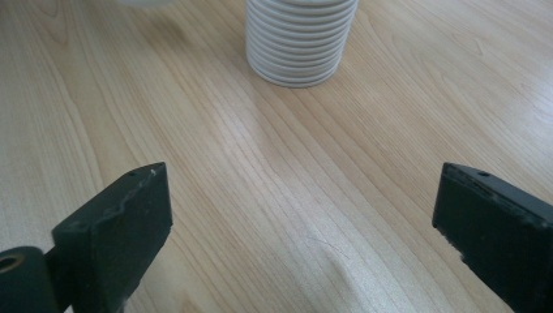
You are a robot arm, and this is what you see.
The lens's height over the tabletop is 15.4 cm.
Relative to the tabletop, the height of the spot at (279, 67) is 1.6 cm.
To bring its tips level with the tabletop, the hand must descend 5.3 cm.
